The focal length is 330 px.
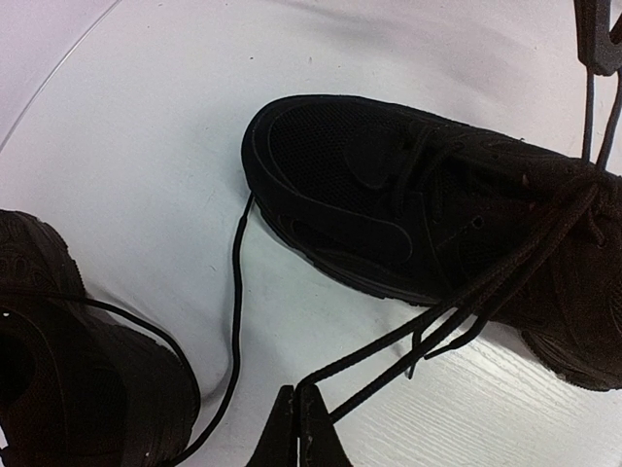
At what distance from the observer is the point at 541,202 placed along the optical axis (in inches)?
3.55

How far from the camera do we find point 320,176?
0.448 ft

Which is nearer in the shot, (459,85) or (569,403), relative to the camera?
(569,403)

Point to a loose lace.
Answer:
[236, 292]

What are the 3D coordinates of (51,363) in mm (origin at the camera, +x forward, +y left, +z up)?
(113, 115, -62)

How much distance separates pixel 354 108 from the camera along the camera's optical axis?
14.6 cm

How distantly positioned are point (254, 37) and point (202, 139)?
0.108 m

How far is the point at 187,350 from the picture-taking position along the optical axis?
0.629 ft

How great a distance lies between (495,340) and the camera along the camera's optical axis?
16.1 centimetres

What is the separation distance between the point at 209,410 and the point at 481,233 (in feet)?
0.589

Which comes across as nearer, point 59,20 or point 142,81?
point 142,81

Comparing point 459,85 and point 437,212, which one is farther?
point 459,85

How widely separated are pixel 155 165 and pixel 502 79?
0.275 metres

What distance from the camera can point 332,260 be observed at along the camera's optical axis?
0.152 m

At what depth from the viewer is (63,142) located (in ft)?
0.892

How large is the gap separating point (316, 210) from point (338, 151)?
27 millimetres

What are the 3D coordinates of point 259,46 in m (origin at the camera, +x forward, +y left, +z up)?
(0.251, 0.036, 0.153)

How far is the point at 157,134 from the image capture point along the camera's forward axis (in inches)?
9.60
